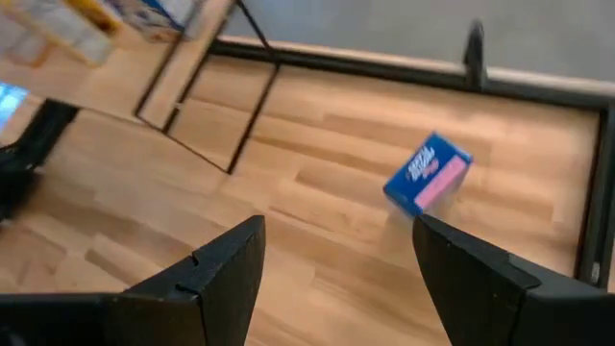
**Question:** tcp to the blue cereal box at <428, 179> along the approach axis, how far
Use a full sentence.
**Answer:** Counting only the direction the gripper points, the blue cereal box at <428, 179> is ahead of the jaw tips by 15.3 cm.

**Question:** Is the blue cereal box at <428, 179> on the left or right of the gripper as seen in the photo? Use a full sentence.
**Answer:** For alignment with the blue cereal box at <428, 179>, the direction of travel is right.

